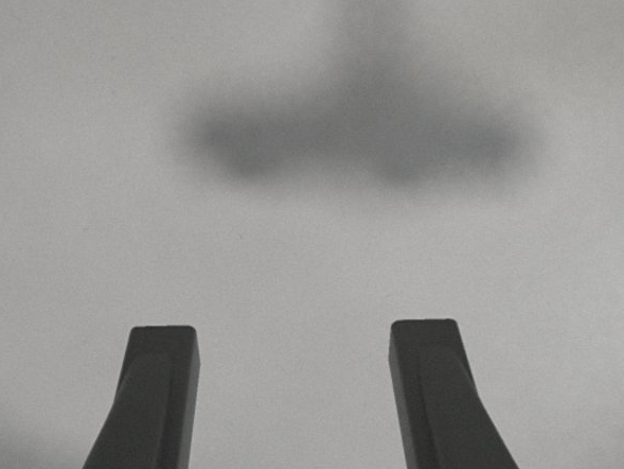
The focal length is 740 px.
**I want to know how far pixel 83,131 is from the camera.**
13.6 centimetres

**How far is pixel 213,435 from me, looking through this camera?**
16.4 centimetres

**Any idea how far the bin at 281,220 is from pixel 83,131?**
4.1 centimetres

